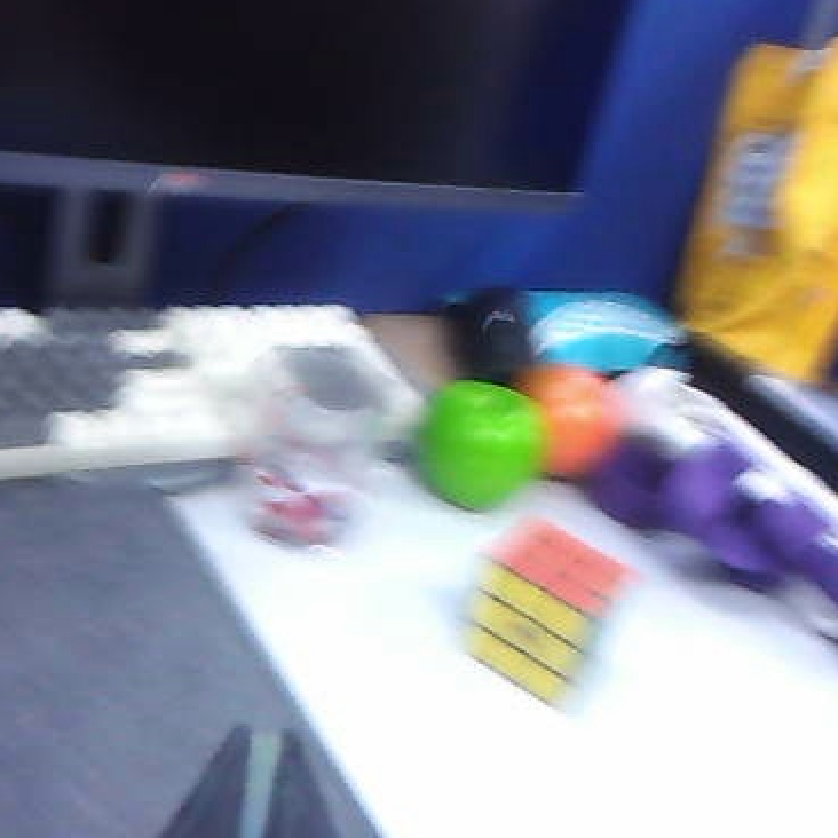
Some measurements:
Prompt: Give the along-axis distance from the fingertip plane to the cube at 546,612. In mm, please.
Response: 308 mm ahead.

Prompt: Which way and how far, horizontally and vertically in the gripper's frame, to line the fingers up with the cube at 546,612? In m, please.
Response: Go 0.093 m to the right and 0.283 m down.

